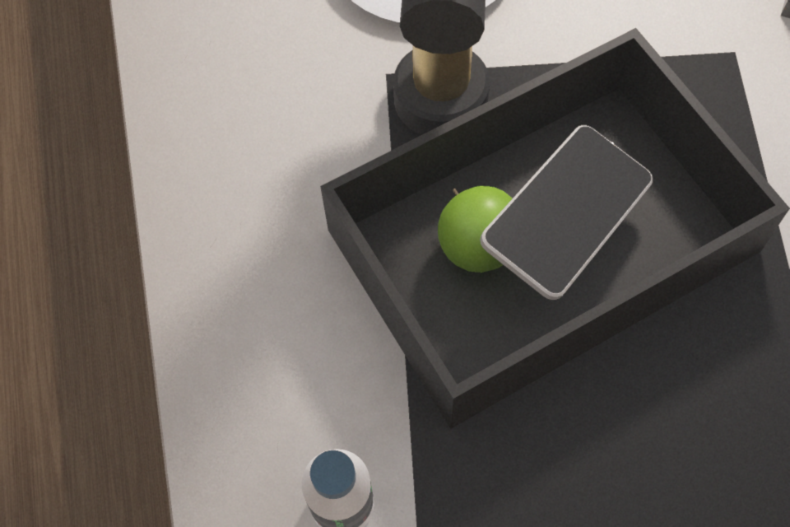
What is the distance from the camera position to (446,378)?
72.8cm

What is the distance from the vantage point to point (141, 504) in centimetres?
115.9

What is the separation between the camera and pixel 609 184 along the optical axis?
0.82 metres

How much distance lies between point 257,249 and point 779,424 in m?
0.44

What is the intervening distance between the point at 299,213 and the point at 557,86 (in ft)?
0.80

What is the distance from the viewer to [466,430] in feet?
2.59

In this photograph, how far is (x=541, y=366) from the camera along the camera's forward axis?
776mm

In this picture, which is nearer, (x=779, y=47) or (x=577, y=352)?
(x=577, y=352)

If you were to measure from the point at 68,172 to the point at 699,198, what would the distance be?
0.68 metres

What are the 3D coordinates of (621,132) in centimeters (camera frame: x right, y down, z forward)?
(19.9, -11.5, 89.8)

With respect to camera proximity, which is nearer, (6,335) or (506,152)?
(6,335)

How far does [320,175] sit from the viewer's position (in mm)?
890

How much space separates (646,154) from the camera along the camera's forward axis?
88.8 centimetres

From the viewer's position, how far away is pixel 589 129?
84.0 cm

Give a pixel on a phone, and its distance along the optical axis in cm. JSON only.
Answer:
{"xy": [566, 212], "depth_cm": 79.5}

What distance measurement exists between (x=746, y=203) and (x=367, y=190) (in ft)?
1.00

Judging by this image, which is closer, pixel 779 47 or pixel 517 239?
pixel 517 239

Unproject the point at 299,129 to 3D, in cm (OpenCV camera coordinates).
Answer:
(-8.5, -11.9, 91.1)
